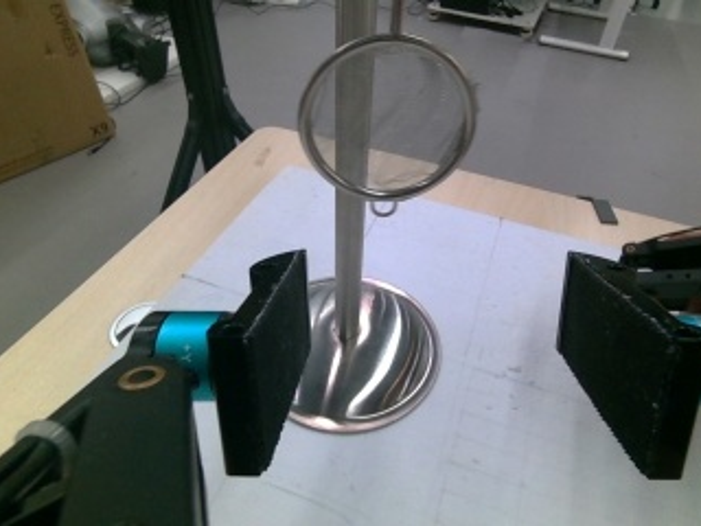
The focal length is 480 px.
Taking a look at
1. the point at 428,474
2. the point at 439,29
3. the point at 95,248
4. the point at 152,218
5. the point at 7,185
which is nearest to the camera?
the point at 428,474

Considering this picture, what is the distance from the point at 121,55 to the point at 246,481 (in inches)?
89.40

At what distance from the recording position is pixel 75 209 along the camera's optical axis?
59.55 inches

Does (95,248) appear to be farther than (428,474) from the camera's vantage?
Yes

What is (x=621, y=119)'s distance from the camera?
2009 mm

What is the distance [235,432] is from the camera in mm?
77

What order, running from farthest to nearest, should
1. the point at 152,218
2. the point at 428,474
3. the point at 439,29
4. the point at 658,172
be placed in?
1. the point at 439,29
2. the point at 658,172
3. the point at 152,218
4. the point at 428,474

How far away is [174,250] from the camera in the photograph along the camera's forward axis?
0.485m

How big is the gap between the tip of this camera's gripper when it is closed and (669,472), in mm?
57

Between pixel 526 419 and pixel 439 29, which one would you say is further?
pixel 439 29

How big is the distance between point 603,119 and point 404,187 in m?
2.155

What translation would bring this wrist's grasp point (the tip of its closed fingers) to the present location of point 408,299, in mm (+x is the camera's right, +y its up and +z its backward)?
(32, -25, -300)

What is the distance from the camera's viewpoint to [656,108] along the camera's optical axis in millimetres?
2109

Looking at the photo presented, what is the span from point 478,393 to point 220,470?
18.8 centimetres

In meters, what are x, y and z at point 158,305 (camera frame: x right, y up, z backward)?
(-0.160, -0.036, -0.412)

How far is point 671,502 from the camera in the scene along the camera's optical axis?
0.293 m

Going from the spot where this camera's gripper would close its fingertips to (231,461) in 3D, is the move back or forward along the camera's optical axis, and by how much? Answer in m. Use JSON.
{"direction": "back", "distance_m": 0.032}

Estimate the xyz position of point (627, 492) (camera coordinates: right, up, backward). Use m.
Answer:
(0.184, -0.152, -0.298)

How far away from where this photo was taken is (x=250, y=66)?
2.312 meters

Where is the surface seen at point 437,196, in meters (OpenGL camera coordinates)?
(0.103, 0.079, -0.556)

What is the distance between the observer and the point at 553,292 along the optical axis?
426 mm

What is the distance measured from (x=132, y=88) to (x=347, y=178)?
2.149 meters

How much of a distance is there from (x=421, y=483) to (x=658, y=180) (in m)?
1.789

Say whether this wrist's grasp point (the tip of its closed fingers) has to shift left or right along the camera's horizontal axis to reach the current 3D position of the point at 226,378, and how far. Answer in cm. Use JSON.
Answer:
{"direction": "left", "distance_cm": 3.9}

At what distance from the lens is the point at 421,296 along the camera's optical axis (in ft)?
1.383

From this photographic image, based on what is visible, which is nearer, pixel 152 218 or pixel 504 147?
pixel 152 218
